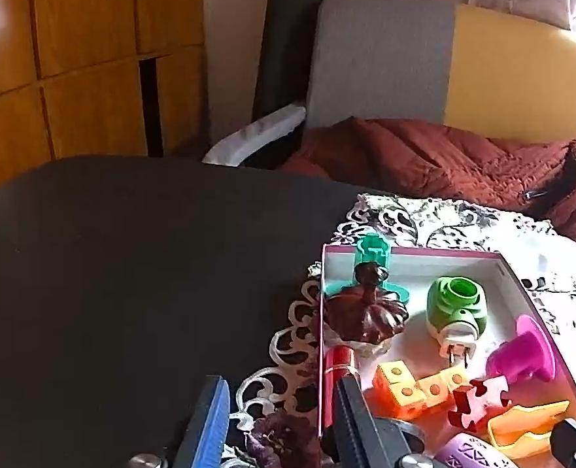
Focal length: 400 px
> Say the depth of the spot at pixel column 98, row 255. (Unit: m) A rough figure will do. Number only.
0.42
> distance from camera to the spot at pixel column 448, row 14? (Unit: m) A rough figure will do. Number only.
0.89
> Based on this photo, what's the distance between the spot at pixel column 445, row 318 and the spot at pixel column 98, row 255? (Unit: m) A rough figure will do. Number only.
0.37
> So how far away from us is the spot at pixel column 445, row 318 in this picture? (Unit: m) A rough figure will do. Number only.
0.29
